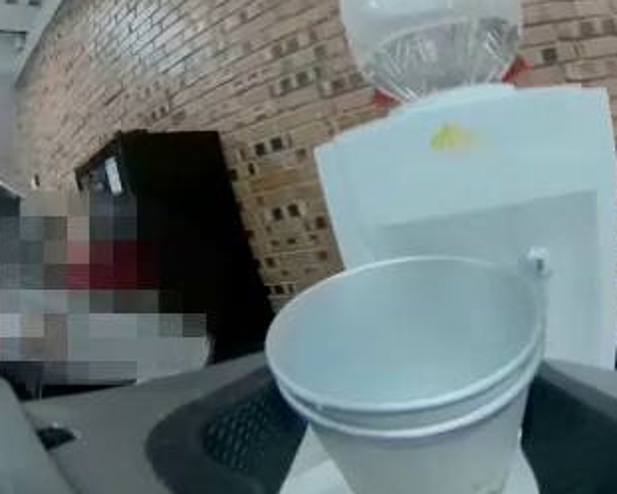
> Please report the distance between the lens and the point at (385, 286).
Roughly 10.2 cm.
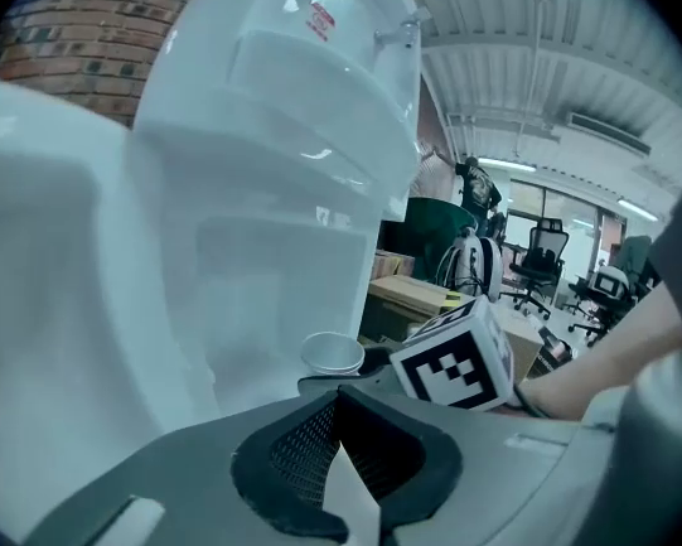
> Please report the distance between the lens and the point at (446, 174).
Roughly 317.3 cm.
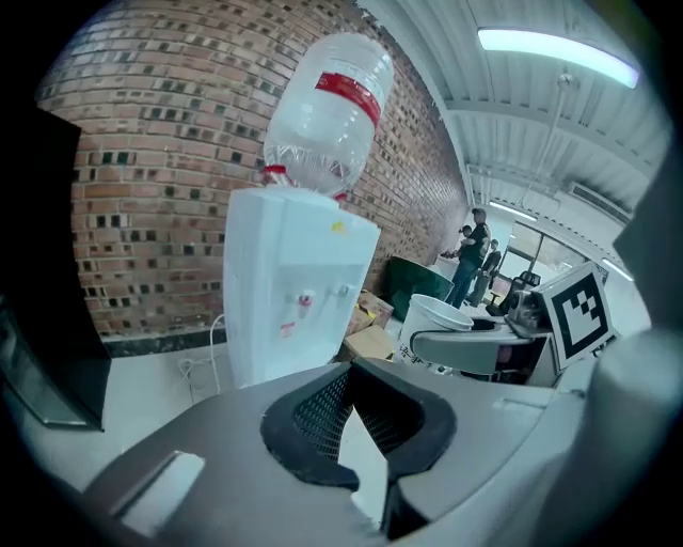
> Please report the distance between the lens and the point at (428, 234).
Roughly 212.9 cm.
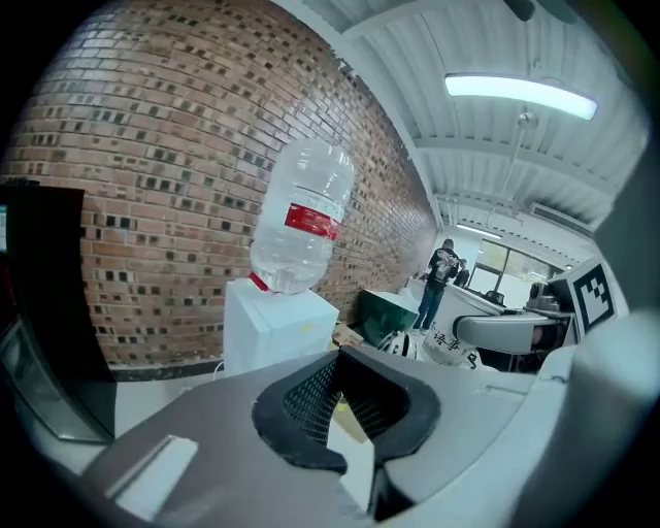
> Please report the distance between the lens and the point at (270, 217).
Roughly 35.4 cm.
